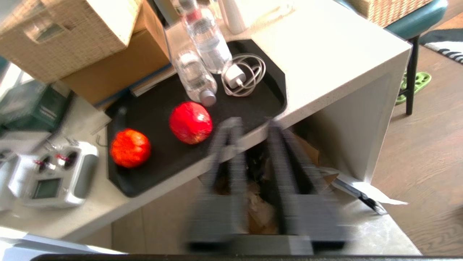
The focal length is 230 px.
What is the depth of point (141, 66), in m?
0.676
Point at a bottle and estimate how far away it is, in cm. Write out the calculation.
Pixel: (203, 30)
Endpoints: (192, 40), (219, 27)
Span in the image = sqrt((219 - 192)**2 + (40 - 27)**2) = 30 px
Actual span ~ 6.4 cm
Distance from the camera = focal length * actual span / span in the image = 230 * 6.4 / 30 = 49.1 cm
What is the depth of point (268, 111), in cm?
46.7
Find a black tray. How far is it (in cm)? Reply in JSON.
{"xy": [140, 113], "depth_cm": 63.4}
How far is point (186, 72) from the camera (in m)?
0.549
